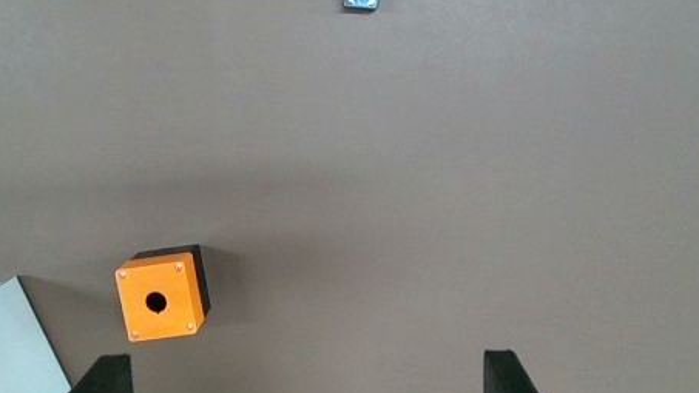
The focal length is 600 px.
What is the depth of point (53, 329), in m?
0.68
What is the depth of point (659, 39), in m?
0.62
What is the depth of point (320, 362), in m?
0.68
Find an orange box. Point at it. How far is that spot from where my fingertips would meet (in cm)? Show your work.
Where the fingertips would meet: pixel (308, 363), depth ~ 16.4 cm
Orange box: pixel (164, 296), depth ~ 61.4 cm
Forward = object depth - fingertip depth = 61.4 - 16.4 = 45.0 cm
Right of the fingertips ~ -17.8 cm
Down from the fingertips ~ 9.6 cm
Total distance = sqrt(forward**2 + right**2 + down**2) = sqrt(45.0**2 + (-17.8)**2 + 9.6**2) = 49.3 cm
